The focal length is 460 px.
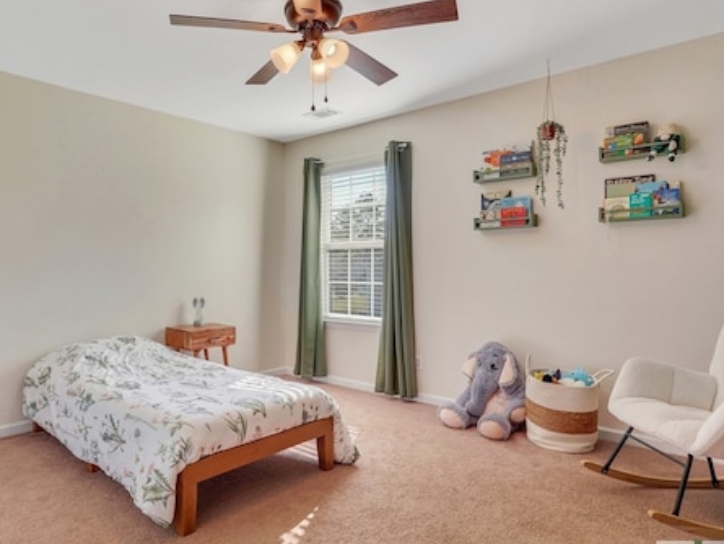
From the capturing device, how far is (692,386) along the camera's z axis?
2674mm

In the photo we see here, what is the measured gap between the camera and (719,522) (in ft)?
7.50

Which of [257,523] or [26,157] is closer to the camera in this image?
[257,523]

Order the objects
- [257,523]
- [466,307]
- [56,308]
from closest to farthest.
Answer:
[257,523]
[56,308]
[466,307]

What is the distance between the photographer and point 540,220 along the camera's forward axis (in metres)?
3.50

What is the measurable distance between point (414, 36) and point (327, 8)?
739mm

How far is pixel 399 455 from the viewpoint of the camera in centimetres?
288

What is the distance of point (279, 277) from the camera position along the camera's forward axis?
4.89 meters

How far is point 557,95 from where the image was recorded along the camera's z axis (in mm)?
3408

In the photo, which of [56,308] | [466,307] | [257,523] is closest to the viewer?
[257,523]

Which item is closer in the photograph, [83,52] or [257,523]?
[257,523]

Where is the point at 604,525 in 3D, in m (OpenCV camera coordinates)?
(1.04, 1.11, 2.19)

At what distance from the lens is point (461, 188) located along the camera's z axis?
3.82 metres

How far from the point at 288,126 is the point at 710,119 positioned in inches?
121

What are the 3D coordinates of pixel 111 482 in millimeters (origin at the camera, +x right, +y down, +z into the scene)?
(-1351, 1132, 2320)

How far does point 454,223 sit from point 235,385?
2195 millimetres

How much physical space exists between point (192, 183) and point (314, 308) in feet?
5.51

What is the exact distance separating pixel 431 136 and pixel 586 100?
3.70ft

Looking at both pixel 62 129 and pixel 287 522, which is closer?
pixel 287 522

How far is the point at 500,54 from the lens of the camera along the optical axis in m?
3.01

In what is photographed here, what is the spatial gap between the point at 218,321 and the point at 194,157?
155 cm

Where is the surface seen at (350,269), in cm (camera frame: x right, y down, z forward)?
(-14, -3, 455)

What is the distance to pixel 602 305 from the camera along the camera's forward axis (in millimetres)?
3278
